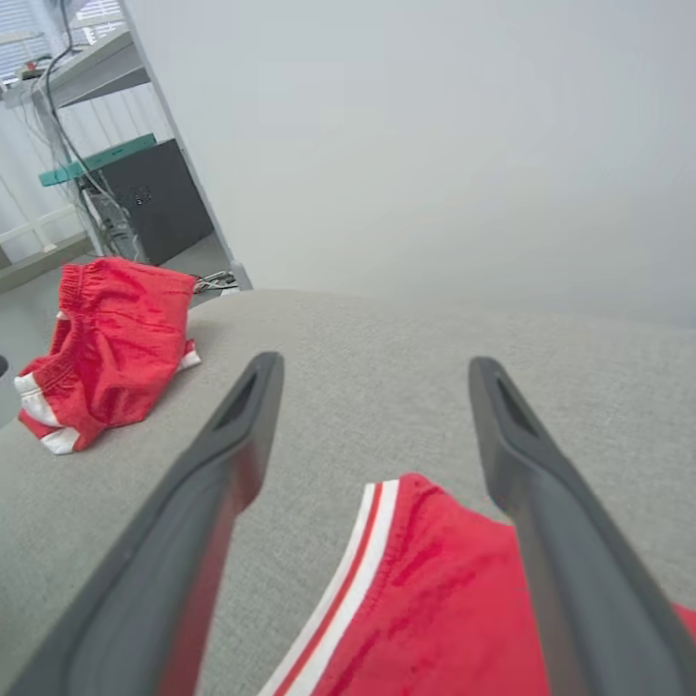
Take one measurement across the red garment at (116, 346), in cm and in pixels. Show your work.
Physical size ≈ 18.2 cm
Endpoints: (71, 451), (152, 267)
Apparent size = √((152 − 71)² + (451 − 267)²) = 201 px
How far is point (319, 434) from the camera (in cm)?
31.8
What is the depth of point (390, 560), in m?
0.192
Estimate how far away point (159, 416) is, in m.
0.394
